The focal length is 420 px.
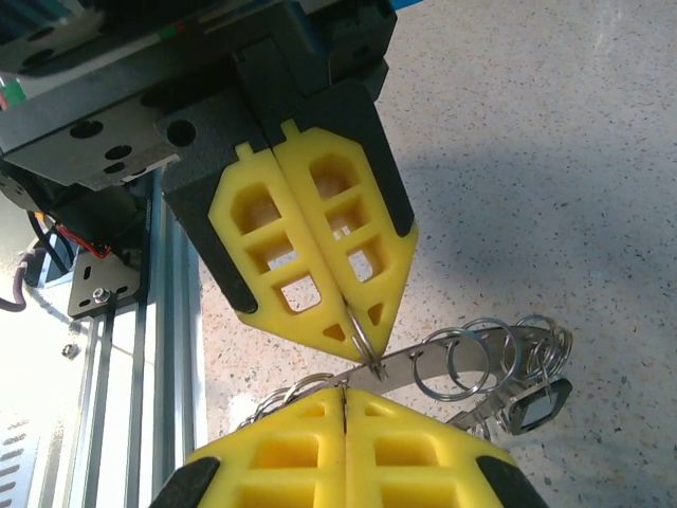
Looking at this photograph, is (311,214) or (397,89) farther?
(397,89)

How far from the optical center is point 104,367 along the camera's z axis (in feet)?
1.056

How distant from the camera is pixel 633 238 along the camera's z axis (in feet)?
0.936

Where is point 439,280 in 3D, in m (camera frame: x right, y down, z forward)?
(0.072, 0.016, 0.301)

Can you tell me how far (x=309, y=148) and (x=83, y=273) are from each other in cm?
36.6

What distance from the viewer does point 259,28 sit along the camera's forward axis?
0.293 feet

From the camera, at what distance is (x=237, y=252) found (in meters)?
0.097

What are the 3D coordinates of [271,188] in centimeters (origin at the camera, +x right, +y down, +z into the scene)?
(-1.6, -1.6, 9.5)

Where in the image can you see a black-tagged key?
(540, 402)

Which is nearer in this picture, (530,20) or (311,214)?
(311,214)

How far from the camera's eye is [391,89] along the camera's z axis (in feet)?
1.486

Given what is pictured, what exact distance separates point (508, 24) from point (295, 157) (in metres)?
0.499

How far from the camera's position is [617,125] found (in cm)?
34.9

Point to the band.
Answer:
(471, 349)

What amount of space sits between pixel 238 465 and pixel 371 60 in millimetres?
121

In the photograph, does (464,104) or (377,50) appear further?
(464,104)

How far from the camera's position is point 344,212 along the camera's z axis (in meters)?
0.104

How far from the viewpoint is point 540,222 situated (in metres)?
0.310

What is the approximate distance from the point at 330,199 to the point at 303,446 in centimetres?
5.4
